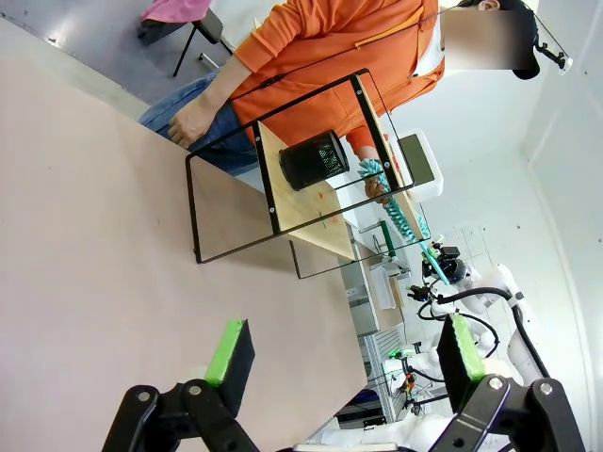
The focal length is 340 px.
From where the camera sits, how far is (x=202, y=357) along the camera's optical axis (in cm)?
49.9

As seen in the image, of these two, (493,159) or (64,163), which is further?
(493,159)

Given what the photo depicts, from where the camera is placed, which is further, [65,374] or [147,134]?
[147,134]

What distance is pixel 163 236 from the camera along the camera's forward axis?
0.520 metres

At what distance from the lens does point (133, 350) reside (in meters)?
0.384

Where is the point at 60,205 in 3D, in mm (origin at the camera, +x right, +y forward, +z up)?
(-310, 346, 47)

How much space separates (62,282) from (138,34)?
2.475 meters

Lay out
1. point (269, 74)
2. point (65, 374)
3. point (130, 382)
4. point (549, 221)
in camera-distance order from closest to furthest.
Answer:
1. point (65, 374)
2. point (130, 382)
3. point (269, 74)
4. point (549, 221)

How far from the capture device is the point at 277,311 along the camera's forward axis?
790mm

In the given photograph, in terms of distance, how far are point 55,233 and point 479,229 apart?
13.973ft

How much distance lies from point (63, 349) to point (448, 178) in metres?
4.506

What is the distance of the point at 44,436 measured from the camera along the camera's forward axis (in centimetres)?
22.1

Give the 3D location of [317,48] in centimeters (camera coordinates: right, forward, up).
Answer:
(1.9, 67.2, 43.4)

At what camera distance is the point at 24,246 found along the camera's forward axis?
282mm

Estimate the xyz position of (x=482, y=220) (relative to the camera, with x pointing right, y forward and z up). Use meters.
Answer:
(2.162, 3.838, 0.281)

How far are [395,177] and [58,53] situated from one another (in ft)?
6.090

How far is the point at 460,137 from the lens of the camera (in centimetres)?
360.4

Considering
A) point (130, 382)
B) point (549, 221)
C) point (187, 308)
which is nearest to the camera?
point (130, 382)

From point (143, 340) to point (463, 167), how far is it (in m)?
4.462

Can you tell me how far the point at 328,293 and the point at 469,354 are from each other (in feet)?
3.536

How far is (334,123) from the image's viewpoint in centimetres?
81.0

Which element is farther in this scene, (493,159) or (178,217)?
(493,159)

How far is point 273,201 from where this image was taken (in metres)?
0.521
